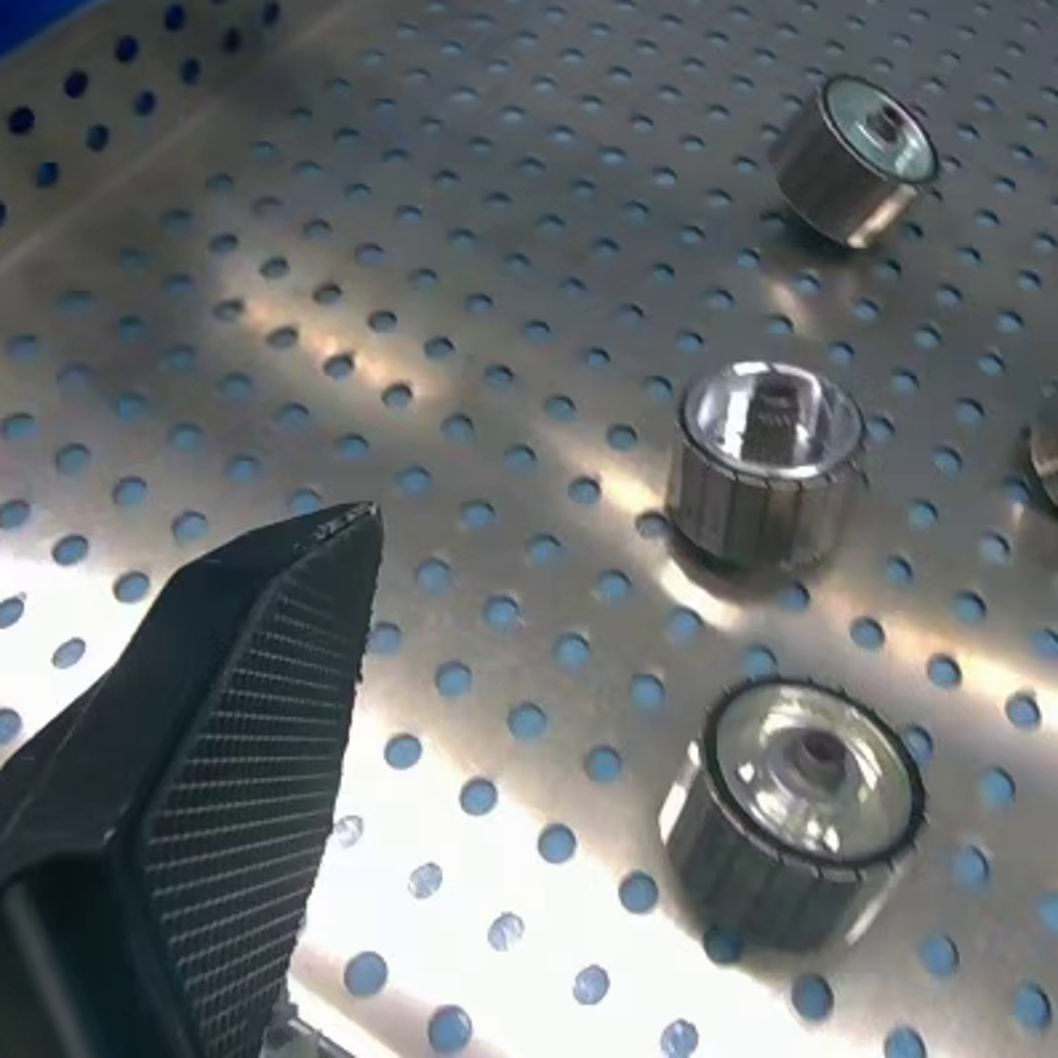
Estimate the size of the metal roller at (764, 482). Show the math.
True span ≈ 4.1 cm
Edge pixels: (764, 363), (764, 566)
Apparent span = 566 - 363 = 203 px
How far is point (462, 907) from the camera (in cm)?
17.1
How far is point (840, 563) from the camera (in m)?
0.22
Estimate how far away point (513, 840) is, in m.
0.18
